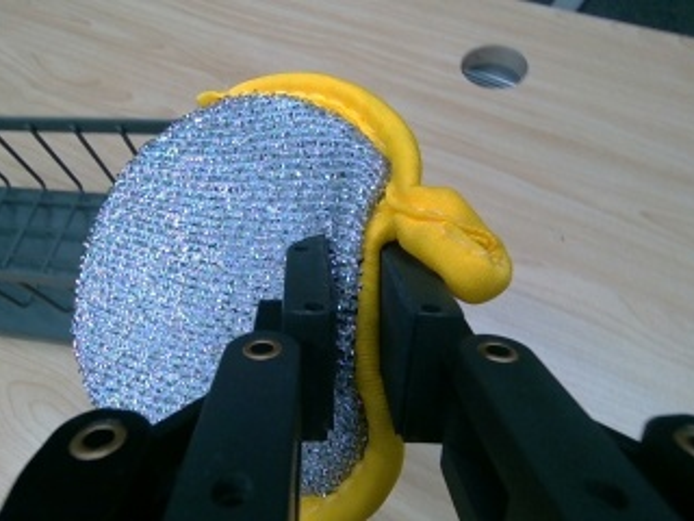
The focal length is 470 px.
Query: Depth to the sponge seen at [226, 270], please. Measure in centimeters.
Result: approx. 10.1 centimeters
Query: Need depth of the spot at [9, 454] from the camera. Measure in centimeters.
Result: approx. 25.0 centimeters
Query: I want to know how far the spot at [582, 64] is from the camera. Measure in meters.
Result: approx. 0.370 meters
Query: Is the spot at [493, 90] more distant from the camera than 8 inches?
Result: yep
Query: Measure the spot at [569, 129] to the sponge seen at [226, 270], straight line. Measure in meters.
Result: approx. 0.314 meters
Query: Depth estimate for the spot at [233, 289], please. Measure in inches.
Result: approx. 3.9 inches
